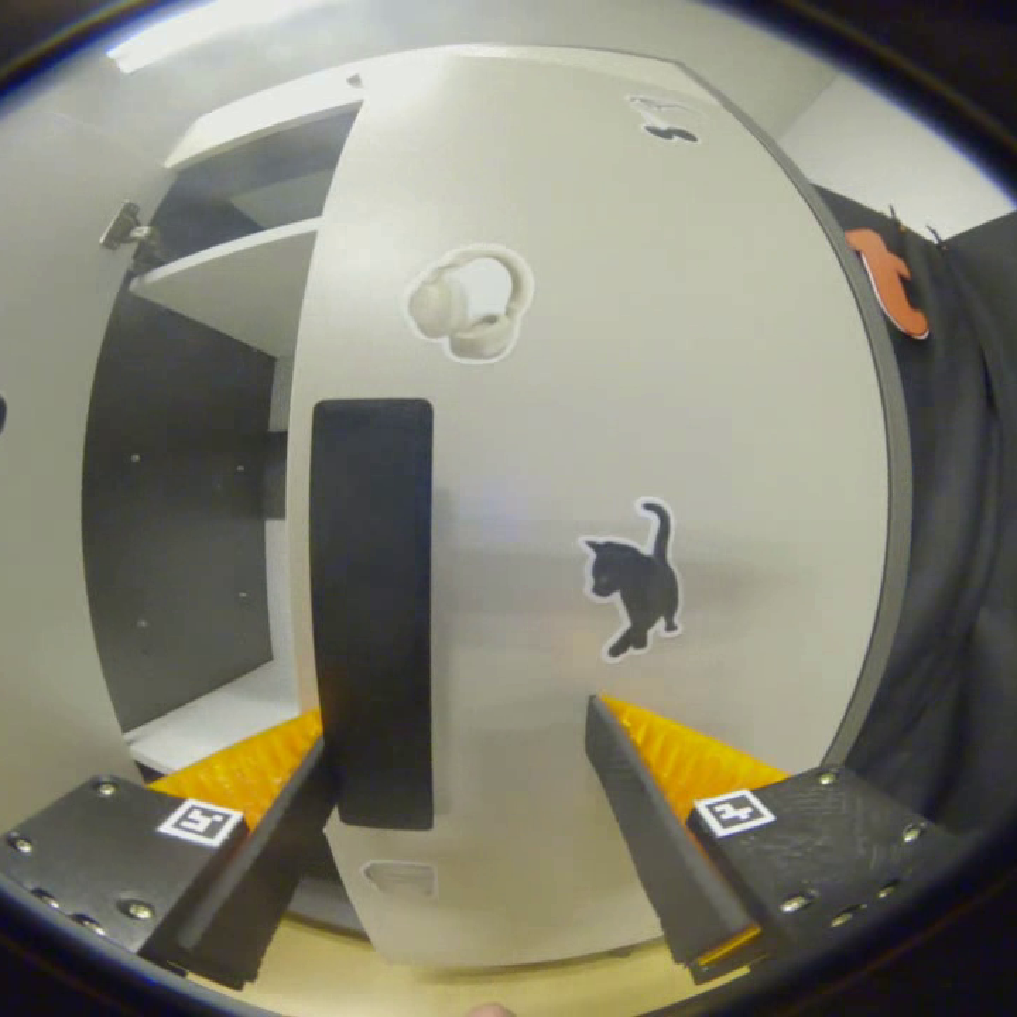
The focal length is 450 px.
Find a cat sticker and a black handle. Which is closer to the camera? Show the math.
Cat sticker: pixel (636, 581), depth: about 14.0 cm
Black handle: pixel (372, 608), depth: about 11.4 cm
Comparison: 11.4 < 14.0
Closer: black handle
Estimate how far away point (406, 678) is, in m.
0.116
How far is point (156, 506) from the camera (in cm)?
33.3
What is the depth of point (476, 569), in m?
0.145
